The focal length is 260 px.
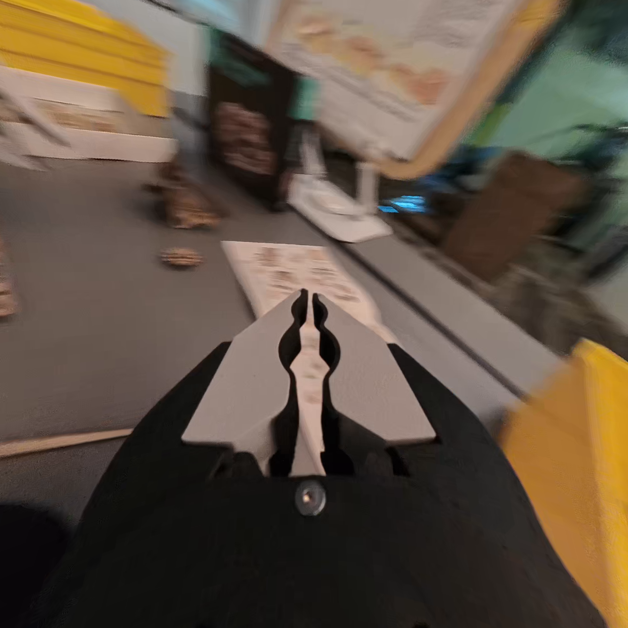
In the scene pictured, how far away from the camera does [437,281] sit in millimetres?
458

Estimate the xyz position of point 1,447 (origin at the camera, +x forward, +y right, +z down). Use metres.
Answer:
(0.136, -0.162, 0.069)

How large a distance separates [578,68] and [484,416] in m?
6.624

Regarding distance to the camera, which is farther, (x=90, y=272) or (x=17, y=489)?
(x=90, y=272)

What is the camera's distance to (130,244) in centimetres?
26.5

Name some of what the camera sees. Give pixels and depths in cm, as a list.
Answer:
- gear (182, 256): 26.5 cm
- yellow bin (570, 459): 16.0 cm
- model (190, 207): 30.0 cm
- open instruction booklet (299, 268): 33.2 cm
- white board stand (340, 210): 50.1 cm

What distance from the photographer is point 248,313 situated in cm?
25.8

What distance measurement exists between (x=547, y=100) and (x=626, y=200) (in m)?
2.051

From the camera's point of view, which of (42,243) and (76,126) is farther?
(76,126)

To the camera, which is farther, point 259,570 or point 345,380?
point 345,380

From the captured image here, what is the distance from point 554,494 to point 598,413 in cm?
6.0

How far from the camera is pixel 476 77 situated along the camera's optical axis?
0.932 feet

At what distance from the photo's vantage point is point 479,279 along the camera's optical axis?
245.7cm

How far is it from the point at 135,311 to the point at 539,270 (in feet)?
14.883

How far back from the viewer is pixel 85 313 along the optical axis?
20.1 centimetres

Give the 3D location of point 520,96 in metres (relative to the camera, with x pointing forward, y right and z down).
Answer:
(4.491, 3.520, -3.710)

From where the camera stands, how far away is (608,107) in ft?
13.075

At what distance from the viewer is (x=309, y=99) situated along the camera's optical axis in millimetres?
313
